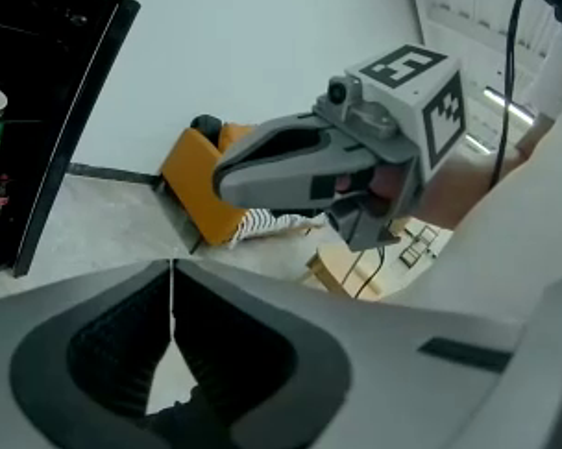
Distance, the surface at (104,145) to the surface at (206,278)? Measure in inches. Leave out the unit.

61.8

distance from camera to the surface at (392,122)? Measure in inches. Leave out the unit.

7.3

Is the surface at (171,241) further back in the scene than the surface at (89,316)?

Yes.

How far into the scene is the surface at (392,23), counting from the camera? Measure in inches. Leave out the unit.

75.1

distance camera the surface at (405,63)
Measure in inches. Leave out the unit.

7.2

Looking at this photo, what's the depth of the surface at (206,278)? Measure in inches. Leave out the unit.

3.9

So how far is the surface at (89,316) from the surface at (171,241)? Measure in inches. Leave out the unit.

61.2

